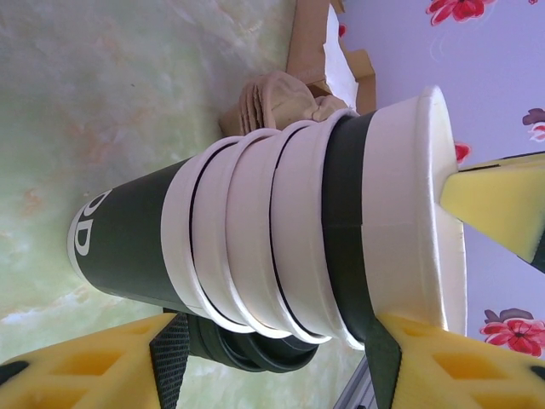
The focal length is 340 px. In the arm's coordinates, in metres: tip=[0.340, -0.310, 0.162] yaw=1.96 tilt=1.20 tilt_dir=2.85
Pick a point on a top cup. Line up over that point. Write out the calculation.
Top cup: at (399, 212)
Where the gripper would land: (34, 304)
Gap right in the image ≈ -0.003 m
Gap up in the image ≈ 0.023 m
Image right, in the arm's axes = (cos(yaw), sin(yaw)) = (cos(1.96), sin(1.96)) = (-0.379, 0.925)
Image up, in the arm's axes = (-sin(yaw), cos(yaw)) = (-0.925, -0.379)
Move = gap right × image right + gap up × image up = -0.003 × (-0.379, 0.925) + 0.023 × (-0.925, -0.379) = (-0.020, -0.011) m
Target = tip + move = (0.340, -0.310) + (-0.020, -0.011) = (0.320, -0.321) m
Distance to move = √((-0.020)² + (-0.011)²) = 0.023 m
Already lined up (within 0.02 m)? 0.023 ≥ 0.02, so no
